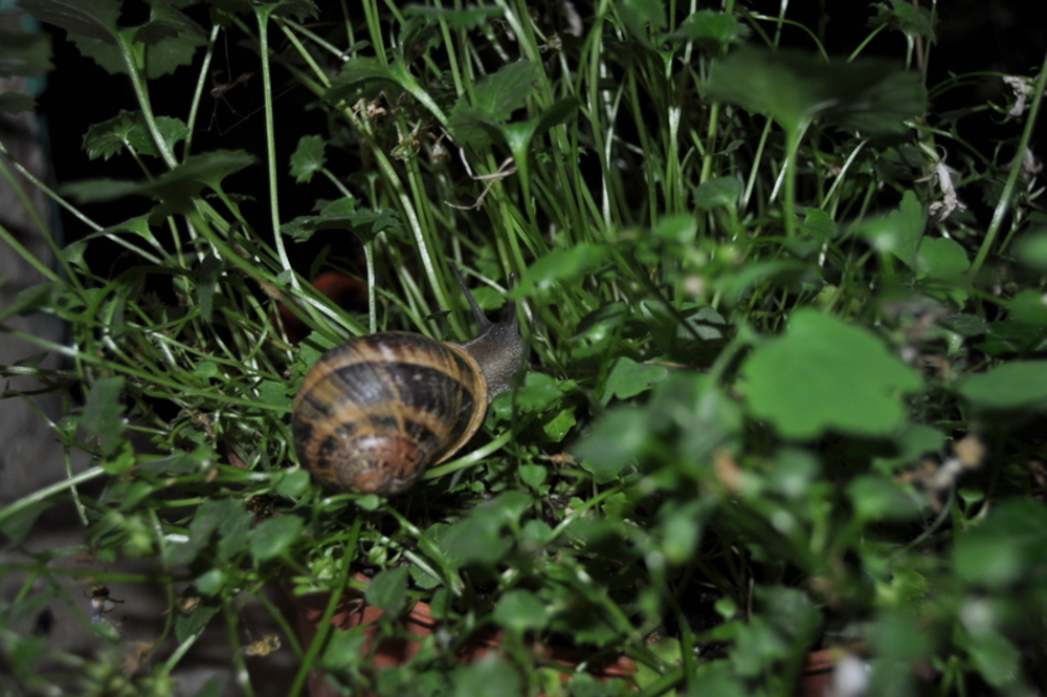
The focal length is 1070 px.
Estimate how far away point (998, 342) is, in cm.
18.1
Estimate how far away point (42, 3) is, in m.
0.198
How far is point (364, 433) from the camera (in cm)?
19.4
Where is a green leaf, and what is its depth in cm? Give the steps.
Position in the image: (818, 89)
Opposite edges: (709, 77), (925, 102)
Apparent size = √((925 − 709)² + (102 − 77)²) = 217 px
True size ≈ 3.1 cm
Distance = focal length × true size / apparent size = 1070 × 3.1 / 217 = 15.3 cm
